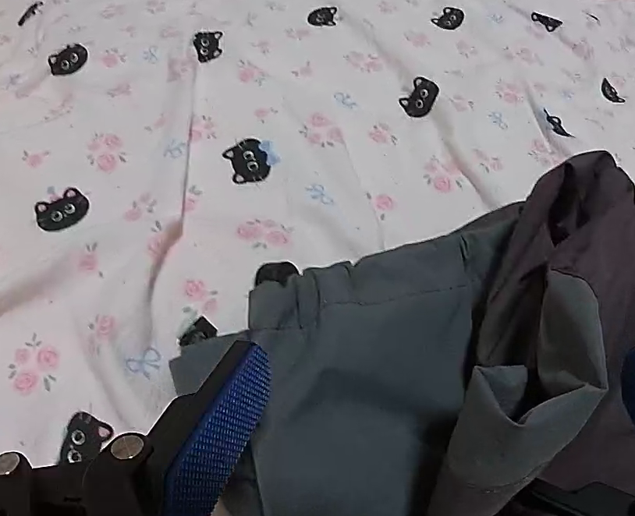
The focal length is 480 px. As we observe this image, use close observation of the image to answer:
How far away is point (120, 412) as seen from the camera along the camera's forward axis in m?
0.18

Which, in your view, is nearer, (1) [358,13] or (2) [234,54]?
(2) [234,54]

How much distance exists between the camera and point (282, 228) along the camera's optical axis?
255mm

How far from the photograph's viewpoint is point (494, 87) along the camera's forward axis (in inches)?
13.67

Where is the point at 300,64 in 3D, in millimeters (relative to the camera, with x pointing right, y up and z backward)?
(-17, 143, -339)

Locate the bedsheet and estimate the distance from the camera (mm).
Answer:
(282, 43), 353 mm

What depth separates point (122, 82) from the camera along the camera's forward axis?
30.8 centimetres

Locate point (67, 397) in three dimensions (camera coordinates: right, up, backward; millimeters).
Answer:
(-112, -60, -183)

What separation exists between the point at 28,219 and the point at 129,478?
0.699ft

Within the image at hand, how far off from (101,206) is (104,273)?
0.175 feet

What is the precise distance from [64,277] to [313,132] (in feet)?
0.57

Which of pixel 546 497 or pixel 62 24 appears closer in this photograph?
pixel 546 497

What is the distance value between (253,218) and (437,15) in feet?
0.99

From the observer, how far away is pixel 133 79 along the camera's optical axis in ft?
1.02

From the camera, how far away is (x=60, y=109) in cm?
28.3

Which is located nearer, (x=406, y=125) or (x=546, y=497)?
(x=546, y=497)

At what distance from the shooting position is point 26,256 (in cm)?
21.4

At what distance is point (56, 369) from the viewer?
189mm
